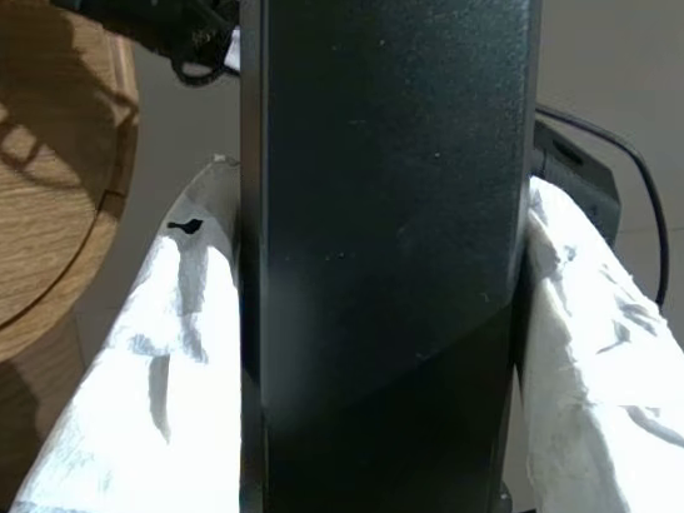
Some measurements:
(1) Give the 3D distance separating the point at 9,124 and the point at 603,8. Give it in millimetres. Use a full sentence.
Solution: The direct distance between the point at 9,124 and the point at 603,8 works out to 605 mm.
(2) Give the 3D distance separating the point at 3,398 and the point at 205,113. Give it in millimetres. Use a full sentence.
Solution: The direct distance between the point at 3,398 and the point at 205,113 works out to 486 mm.
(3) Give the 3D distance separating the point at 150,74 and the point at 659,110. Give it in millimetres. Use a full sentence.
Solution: The direct distance between the point at 150,74 and the point at 659,110 works out to 698 mm.
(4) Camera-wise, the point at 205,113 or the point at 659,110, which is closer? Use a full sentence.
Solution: The nearer to the camera, of the point at 205,113 and the point at 659,110, is the point at 659,110.
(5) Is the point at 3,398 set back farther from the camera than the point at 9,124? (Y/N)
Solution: Y
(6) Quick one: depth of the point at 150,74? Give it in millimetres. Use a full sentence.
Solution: In this image, the depth of the point at 150,74 is roughly 1170 mm.
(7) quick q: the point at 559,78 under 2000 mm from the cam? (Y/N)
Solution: Y
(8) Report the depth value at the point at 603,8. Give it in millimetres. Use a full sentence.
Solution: The point at 603,8 appears at a camera distance of 846 mm.
